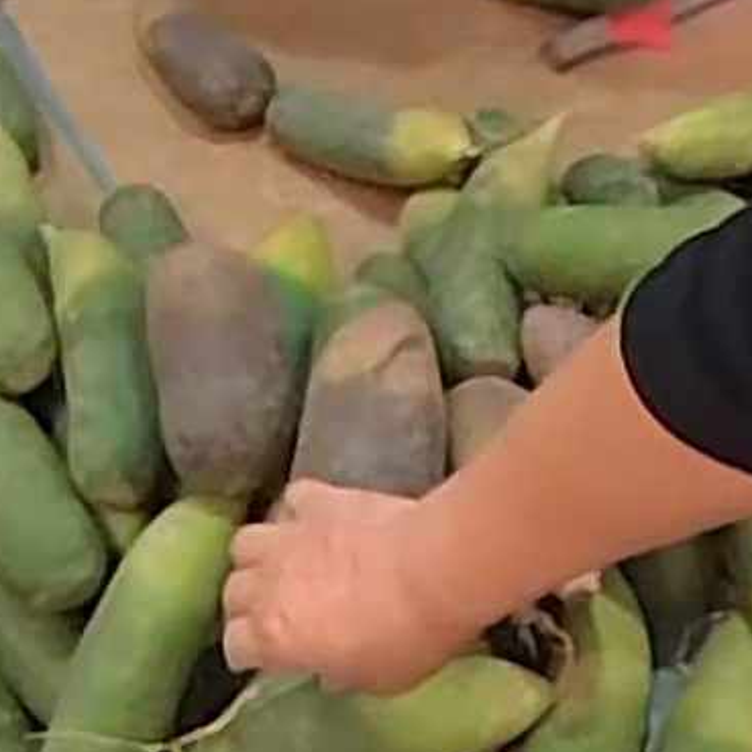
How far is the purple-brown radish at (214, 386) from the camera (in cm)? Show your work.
Edge pixels: (206, 242), (246, 500)
Physical size: about 13.2 cm
Size in pixels = sqrt((246 - 206)^2 + (500 - 242)^2) = 261 px
Focal length: about 1460 px
Distance = focal length * physical size / size in pixels = 1460 * 13.2 / 261 = 73.8 cm
